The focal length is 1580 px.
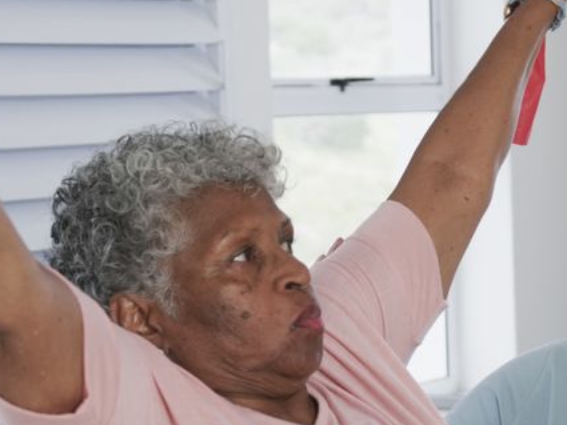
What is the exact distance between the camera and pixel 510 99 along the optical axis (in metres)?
2.08

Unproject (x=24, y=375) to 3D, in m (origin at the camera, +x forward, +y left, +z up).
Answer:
(1.41, 0.23, -0.14)

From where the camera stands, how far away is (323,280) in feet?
6.37

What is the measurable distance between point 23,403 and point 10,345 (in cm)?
7

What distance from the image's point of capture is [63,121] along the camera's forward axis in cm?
237

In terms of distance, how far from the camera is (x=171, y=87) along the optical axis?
252cm

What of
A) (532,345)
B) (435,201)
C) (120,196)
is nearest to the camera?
(120,196)

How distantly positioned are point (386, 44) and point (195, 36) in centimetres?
132

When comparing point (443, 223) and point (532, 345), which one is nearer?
point (443, 223)

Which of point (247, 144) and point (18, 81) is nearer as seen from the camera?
point (247, 144)

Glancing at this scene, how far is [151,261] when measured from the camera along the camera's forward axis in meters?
1.67

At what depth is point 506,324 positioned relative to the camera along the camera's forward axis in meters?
3.81

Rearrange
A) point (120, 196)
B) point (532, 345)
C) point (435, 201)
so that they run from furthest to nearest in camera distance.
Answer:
1. point (532, 345)
2. point (435, 201)
3. point (120, 196)

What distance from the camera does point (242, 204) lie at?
67.0 inches

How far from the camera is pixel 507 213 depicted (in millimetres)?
3783

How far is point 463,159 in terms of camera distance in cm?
204

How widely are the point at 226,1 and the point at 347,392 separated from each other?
3.17ft

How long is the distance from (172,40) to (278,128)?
98cm

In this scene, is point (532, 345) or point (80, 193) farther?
point (532, 345)

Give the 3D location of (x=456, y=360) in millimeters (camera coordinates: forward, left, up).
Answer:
(3930, -435, -371)

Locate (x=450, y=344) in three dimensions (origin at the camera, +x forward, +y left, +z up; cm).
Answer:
(393, -42, -33)

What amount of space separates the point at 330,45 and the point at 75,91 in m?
1.31

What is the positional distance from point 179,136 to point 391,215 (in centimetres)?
36
